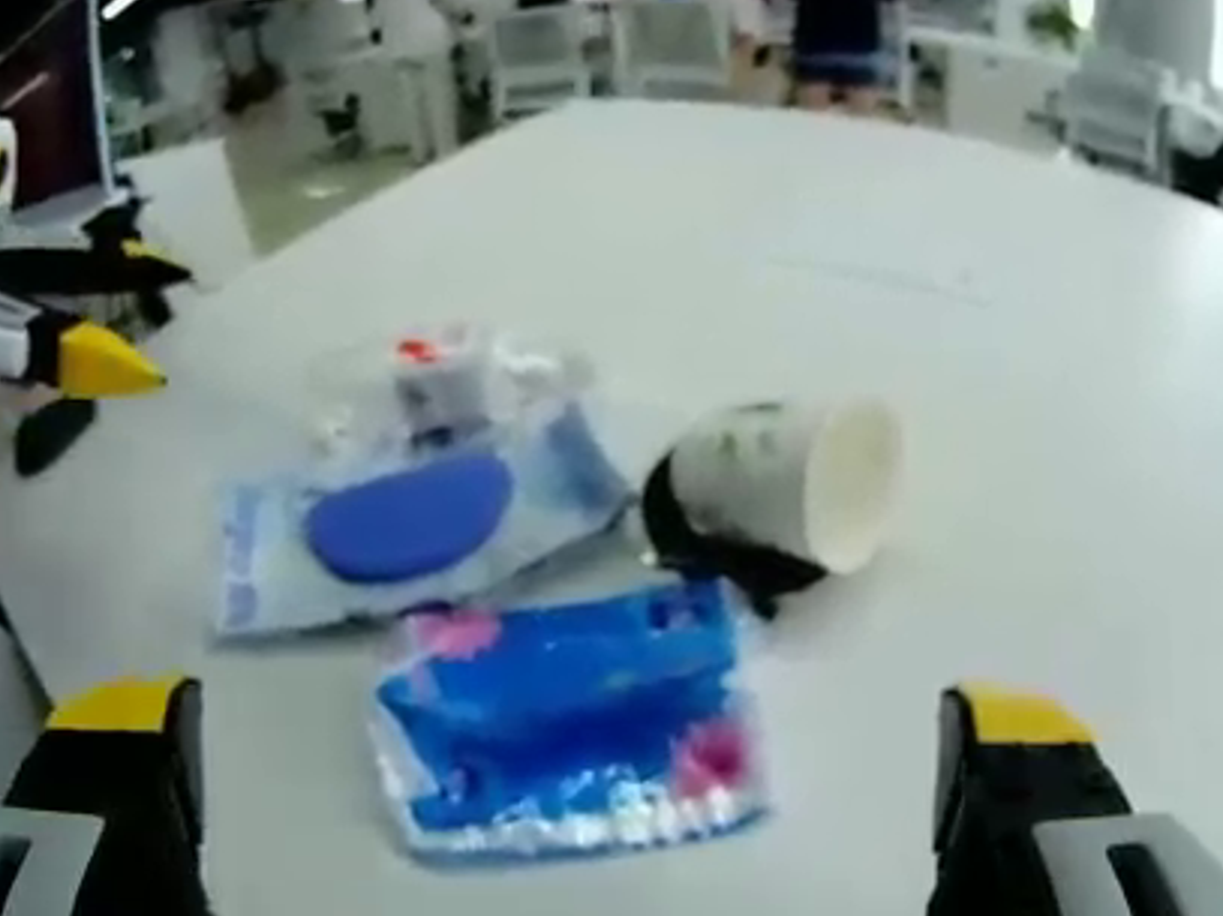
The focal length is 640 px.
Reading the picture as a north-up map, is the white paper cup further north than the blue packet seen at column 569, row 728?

yes

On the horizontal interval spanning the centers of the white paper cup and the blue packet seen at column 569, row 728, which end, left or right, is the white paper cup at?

right

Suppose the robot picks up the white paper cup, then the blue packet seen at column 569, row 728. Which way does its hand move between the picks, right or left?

left

